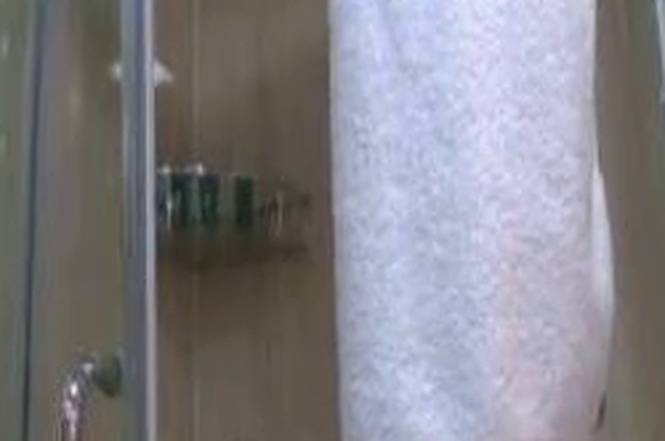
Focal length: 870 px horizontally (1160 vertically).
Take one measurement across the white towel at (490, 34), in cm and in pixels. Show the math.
True size: about 16.1 cm
Edge pixels: (334, 40), (595, 30)
Apparent size = sqrt((595 - 334)^2 + (40 - 30)^2) = 261 px
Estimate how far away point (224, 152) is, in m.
1.493
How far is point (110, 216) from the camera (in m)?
0.578
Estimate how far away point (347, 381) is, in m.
0.486
